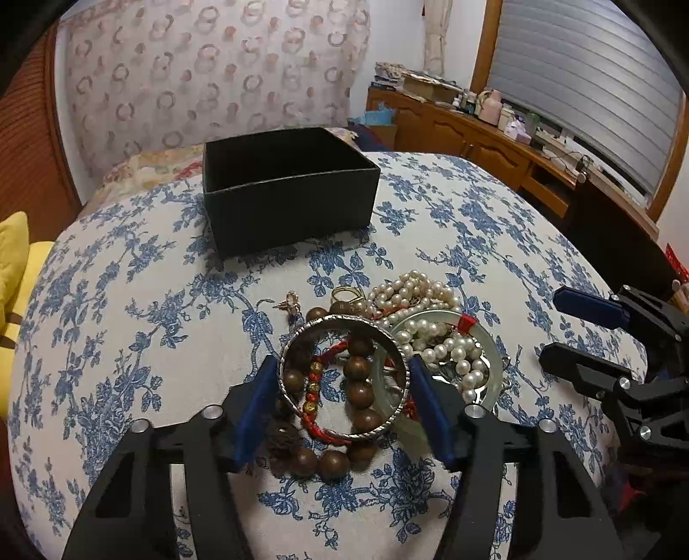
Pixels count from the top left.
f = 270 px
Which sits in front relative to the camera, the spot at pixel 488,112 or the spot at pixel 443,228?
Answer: The spot at pixel 443,228
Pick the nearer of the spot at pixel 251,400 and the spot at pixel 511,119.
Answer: The spot at pixel 251,400
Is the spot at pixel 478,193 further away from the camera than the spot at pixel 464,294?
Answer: Yes
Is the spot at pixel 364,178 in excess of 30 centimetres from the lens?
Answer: No
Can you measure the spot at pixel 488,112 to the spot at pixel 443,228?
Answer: About 161.3 centimetres
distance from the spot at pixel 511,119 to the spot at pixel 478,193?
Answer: About 139.9 centimetres
